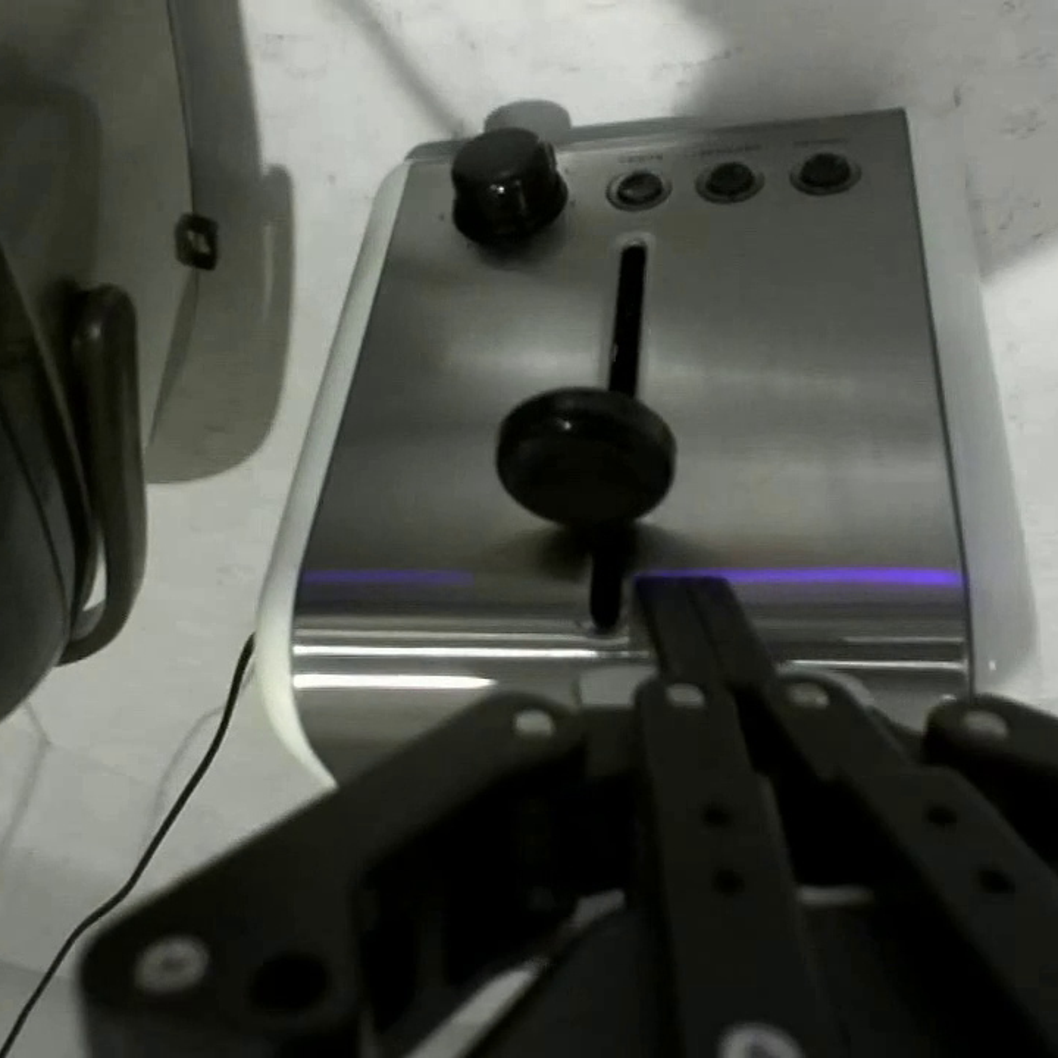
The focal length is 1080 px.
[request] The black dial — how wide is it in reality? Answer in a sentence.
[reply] A gripper closing on the black dial needs an opening of about 27 mm.
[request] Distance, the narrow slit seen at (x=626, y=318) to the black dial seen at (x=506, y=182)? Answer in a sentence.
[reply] The real-world distance between the narrow slit and the black dial is approximately 44 mm.
